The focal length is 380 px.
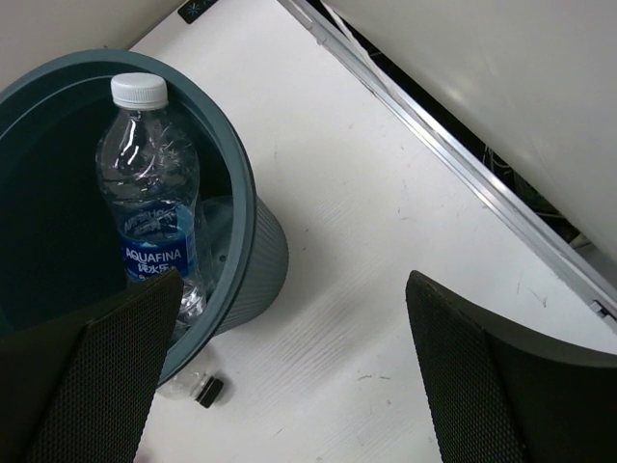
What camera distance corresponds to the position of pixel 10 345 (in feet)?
0.250

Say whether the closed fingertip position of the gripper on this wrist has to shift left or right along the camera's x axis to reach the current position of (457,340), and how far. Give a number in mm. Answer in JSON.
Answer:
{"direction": "right", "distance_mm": 45}

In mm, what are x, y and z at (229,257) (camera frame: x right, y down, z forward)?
(-44, 11, 209)

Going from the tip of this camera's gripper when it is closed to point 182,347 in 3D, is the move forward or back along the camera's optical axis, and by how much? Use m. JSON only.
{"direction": "forward", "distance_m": 0.058}

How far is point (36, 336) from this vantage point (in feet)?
0.275

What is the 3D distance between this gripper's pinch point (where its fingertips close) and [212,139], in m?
0.146

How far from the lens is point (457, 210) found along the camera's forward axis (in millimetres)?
433

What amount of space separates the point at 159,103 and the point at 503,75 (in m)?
0.340

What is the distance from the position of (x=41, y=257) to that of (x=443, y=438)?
1.092 ft

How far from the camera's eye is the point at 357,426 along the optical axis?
16.29 inches

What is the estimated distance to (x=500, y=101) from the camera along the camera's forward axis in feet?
1.364

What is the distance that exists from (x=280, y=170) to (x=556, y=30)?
1.006ft

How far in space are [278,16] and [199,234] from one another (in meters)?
0.369

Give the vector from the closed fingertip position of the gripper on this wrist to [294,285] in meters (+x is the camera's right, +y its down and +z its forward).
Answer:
(-0.011, 0.041, 0.302)

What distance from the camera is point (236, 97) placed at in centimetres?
50.7

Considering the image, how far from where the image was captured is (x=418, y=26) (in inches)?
17.06

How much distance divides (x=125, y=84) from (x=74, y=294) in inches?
7.75

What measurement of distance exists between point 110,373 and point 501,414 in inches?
3.72

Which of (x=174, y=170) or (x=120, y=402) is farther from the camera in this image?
(x=174, y=170)

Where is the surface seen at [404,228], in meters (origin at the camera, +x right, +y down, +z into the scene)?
(0.111, -0.011, 0.440)

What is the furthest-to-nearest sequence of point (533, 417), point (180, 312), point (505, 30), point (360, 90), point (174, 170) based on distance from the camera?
point (360, 90) > point (505, 30) > point (180, 312) > point (174, 170) > point (533, 417)

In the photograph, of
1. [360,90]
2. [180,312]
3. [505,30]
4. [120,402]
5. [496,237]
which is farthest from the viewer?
[360,90]

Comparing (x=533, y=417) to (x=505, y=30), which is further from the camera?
(x=505, y=30)

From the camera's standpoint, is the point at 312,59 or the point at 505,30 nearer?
the point at 505,30

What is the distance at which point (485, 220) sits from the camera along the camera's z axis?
42.6cm

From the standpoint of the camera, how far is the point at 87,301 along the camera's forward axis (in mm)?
329

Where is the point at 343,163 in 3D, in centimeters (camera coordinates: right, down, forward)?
(4.3, -9.1, 46.6)
